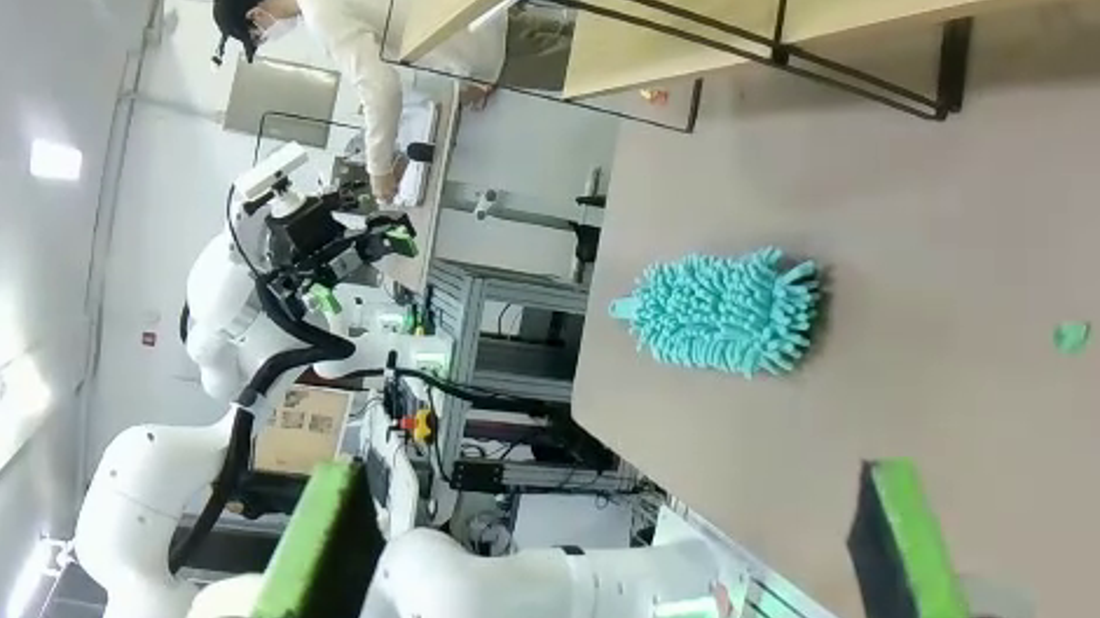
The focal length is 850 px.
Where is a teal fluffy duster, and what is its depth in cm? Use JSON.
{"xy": [733, 314], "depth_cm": 73.0}
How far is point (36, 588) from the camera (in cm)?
317.5
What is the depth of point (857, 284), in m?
0.651
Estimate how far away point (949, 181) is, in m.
0.569
